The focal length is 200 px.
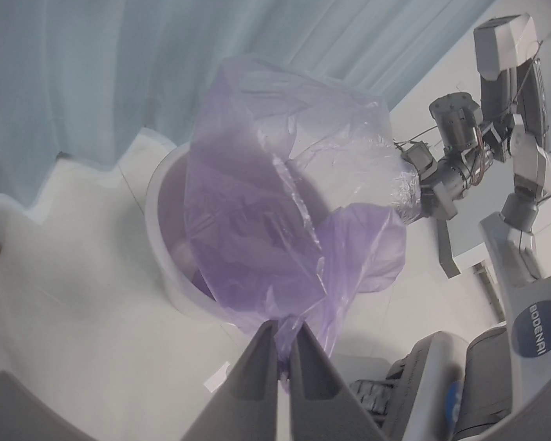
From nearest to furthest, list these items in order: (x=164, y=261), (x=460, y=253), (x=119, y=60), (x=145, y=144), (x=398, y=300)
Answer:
1. (x=164, y=261)
2. (x=119, y=60)
3. (x=145, y=144)
4. (x=398, y=300)
5. (x=460, y=253)

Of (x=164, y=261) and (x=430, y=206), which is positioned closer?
(x=164, y=261)

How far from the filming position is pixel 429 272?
901 mm

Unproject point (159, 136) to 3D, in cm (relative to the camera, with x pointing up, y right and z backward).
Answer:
(21.5, -30.0, -45.4)

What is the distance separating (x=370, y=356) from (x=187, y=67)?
31.91 inches

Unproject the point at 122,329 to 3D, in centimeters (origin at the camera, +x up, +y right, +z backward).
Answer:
(-17.5, -24.5, -25.4)

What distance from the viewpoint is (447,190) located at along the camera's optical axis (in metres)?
0.220

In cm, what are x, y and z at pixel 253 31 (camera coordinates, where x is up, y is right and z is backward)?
(44.7, -5.4, -36.7)

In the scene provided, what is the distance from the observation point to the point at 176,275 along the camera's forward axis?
13.8 centimetres

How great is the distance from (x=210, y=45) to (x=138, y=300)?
18.07 inches

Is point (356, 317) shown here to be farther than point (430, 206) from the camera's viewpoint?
Yes

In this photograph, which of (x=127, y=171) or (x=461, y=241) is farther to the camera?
(x=461, y=241)

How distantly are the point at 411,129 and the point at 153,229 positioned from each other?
7.370ft

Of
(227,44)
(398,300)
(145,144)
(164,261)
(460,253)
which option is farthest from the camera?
(460,253)

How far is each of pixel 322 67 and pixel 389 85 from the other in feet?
2.746

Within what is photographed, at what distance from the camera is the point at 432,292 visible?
820 mm

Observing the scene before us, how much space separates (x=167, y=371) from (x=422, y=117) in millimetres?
2346

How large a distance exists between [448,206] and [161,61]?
1.786 feet

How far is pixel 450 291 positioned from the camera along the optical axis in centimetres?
94.5

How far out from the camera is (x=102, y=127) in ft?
0.863

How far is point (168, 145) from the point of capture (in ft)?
1.559

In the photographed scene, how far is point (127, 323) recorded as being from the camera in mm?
263

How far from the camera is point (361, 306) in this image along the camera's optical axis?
544 mm
